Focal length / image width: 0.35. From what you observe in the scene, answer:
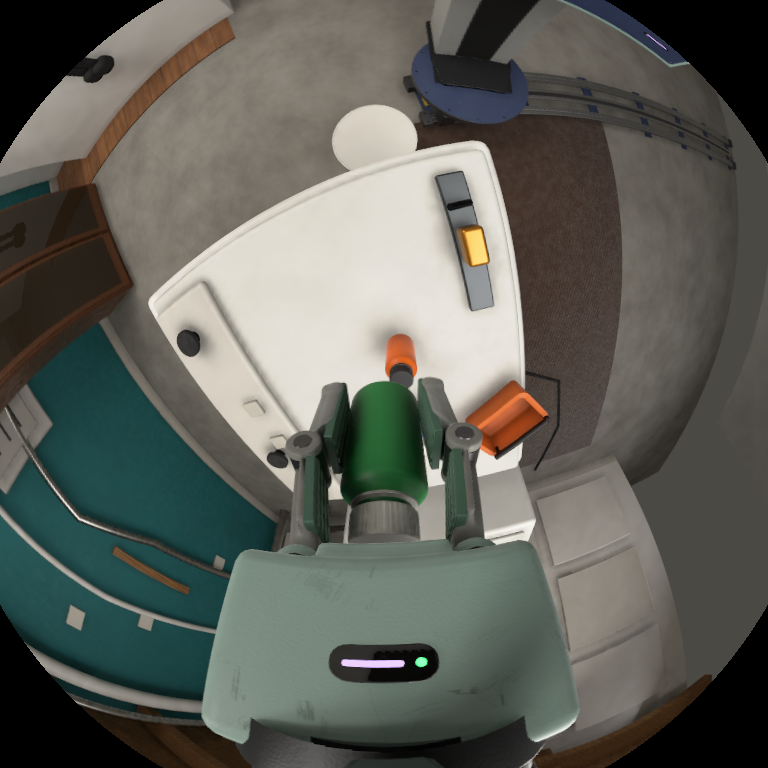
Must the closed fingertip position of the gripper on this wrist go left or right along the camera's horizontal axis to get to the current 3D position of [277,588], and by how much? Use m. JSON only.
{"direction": "left", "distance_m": 0.022}

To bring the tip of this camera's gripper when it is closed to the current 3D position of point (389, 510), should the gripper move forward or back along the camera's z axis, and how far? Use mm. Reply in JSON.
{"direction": "back", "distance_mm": 43}

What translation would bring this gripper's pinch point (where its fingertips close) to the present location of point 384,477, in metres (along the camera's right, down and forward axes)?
(0.000, 0.021, -0.035)

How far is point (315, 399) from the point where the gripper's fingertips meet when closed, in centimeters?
38.2

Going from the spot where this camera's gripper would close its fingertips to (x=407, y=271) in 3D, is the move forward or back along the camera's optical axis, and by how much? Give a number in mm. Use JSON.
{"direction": "forward", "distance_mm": 214}

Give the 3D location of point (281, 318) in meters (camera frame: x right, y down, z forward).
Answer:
(-0.164, -0.105, 0.397)

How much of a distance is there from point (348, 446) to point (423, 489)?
40 mm

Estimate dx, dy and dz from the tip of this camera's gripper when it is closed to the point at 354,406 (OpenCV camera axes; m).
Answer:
(-0.016, -0.003, 0.008)

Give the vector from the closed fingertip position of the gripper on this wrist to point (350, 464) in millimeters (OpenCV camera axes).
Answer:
(-14, 19, -25)

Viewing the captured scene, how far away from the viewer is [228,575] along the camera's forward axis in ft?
5.599

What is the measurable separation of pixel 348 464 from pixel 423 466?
0.033 meters

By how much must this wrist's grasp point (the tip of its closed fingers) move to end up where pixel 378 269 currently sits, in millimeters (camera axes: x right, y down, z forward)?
(-8, -175, 213)

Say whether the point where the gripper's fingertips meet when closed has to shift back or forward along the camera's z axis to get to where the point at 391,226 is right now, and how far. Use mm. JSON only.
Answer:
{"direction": "forward", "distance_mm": 176}

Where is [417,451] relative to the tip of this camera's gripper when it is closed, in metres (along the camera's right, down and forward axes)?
(0.015, 0.015, -0.019)

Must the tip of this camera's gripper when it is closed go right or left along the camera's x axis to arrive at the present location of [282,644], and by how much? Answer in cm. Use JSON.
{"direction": "left", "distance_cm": 1.9}

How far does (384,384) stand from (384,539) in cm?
8.1

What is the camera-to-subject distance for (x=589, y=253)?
981 mm

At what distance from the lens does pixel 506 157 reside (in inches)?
30.57

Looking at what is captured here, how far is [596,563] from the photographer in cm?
133.7

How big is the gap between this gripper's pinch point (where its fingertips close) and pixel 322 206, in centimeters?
30.9
